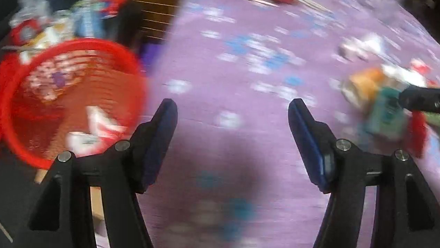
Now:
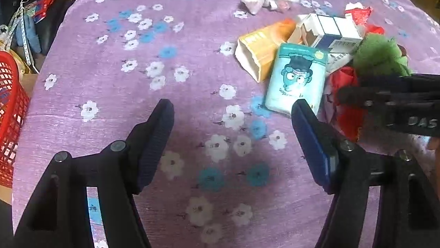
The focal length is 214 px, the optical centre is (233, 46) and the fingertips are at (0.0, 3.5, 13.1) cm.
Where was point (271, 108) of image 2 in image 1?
[374, 131]
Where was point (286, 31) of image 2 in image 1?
[374, 77]
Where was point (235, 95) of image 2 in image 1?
[348, 121]
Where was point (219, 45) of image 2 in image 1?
[332, 81]
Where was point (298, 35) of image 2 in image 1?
[392, 82]
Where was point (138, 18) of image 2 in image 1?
[257, 45]
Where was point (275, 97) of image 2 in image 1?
[377, 125]
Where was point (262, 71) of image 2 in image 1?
[366, 105]
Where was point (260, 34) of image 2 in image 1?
[364, 77]
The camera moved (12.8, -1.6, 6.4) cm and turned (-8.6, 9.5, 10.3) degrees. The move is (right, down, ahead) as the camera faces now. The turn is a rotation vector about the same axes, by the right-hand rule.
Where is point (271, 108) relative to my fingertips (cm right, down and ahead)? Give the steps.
Match in image 1: (374, 131)
Lens distortion: too large to triangulate
Depth ≈ 20.8 cm
Right of the camera ≈ 3.8 cm
Down from the camera ≈ 6.2 cm
Offset = (right, down, depth) - fingertips = (3.8, 6.2, 20.8) - (0.0, 3.5, 13.1) = (3.8, 2.7, 7.7) cm
Is that point where the fingertips would close? no
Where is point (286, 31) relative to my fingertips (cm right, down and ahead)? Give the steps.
Match in image 1: (374, 77)
Lens distortion: too large to triangulate
Depth ≈ 28.0 cm
Right of the camera ≈ 7.1 cm
Down from the camera ≈ -2.0 cm
Offset = (right, down, depth) - fingertips = (7.1, -2.0, 28.0) - (0.0, 3.5, 13.1) = (7.1, -5.5, 14.9) cm
Is that point where the fingertips would close? no
